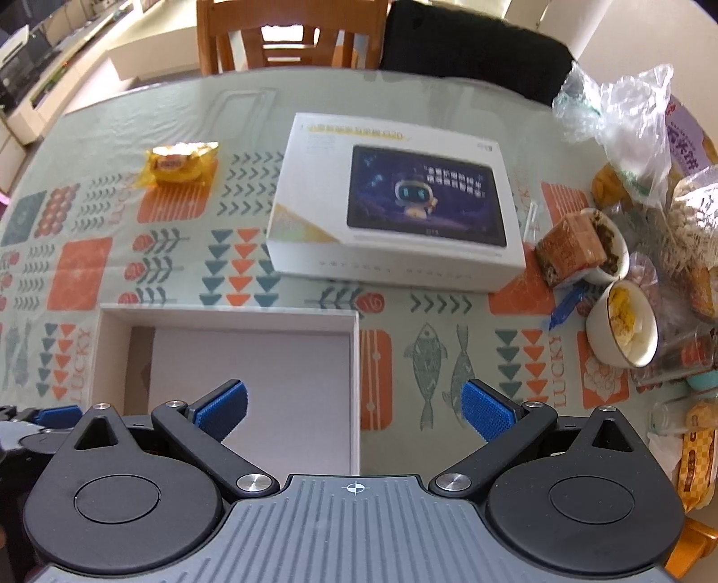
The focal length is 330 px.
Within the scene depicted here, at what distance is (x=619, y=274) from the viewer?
347 millimetres

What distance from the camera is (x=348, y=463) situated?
28.7cm

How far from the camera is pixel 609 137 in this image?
31.1 cm

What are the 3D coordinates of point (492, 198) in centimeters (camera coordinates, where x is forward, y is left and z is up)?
(32.1, -14.4, 11.5)

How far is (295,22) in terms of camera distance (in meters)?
0.493

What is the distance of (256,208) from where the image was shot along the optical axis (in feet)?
1.226

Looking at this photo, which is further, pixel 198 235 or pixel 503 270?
pixel 198 235

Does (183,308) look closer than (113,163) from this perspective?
Yes

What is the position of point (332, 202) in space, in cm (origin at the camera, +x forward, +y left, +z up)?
(30.0, 2.1, 9.6)

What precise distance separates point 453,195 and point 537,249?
15.0cm

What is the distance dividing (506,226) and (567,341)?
0.557ft

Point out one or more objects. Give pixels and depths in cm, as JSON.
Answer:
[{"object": "white tablet box", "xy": [395, 202], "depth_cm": 30.6}, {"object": "open white cardboard tray", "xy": [224, 321], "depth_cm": 30.0}]

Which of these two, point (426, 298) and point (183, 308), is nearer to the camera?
point (183, 308)

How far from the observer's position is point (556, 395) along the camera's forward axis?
1.086ft

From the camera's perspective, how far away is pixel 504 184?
33.0 centimetres

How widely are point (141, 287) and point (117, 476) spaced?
0.348 metres

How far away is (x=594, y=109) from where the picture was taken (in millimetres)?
357

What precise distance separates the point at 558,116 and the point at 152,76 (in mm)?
2243
